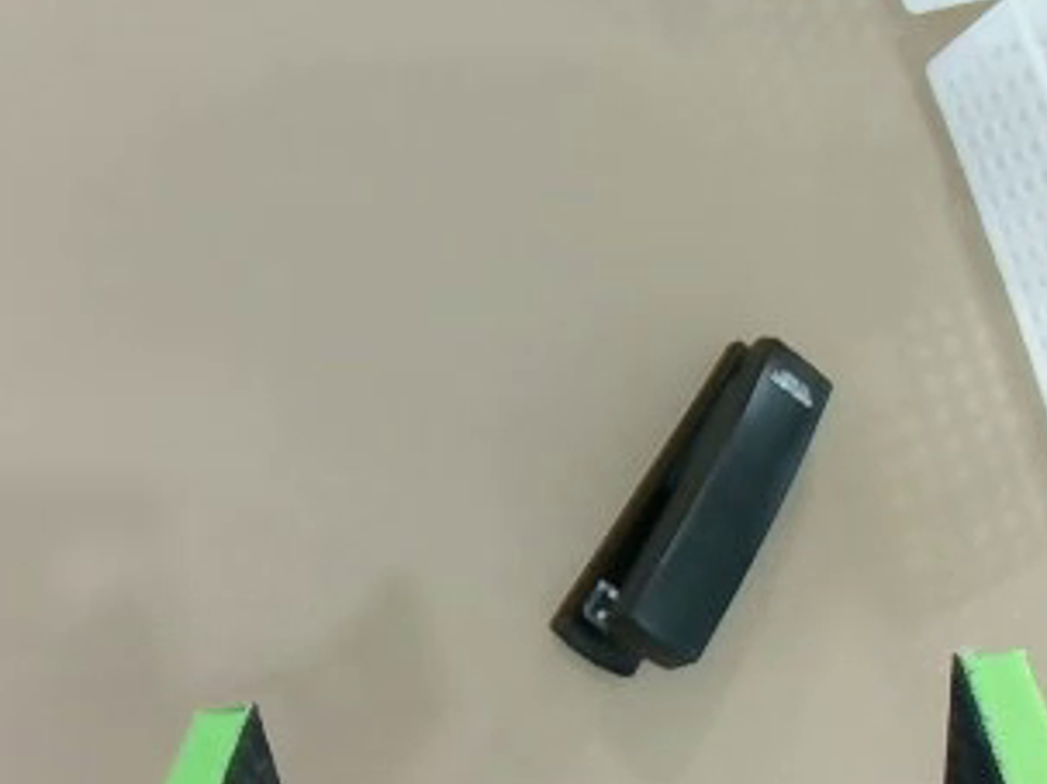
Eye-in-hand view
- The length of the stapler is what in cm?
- 12.0 cm
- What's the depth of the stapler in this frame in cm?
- 37.7 cm
